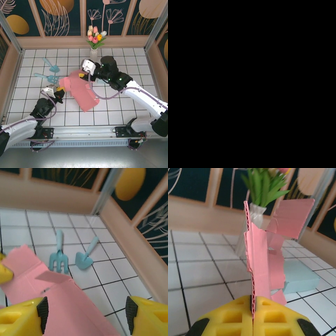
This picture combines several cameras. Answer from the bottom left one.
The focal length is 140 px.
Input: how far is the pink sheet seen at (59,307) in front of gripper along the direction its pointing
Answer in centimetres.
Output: 10.2
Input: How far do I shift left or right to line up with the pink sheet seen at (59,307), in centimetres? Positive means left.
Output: 4.4
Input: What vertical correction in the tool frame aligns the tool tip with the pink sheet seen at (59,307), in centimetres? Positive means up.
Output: -11.6
